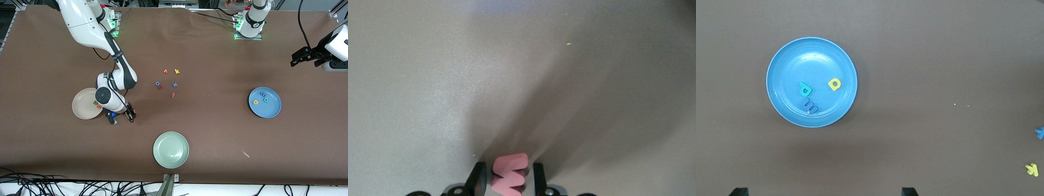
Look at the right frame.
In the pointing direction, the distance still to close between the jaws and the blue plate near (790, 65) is 16.3 inches.
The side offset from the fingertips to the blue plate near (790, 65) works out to 4.1 inches left.
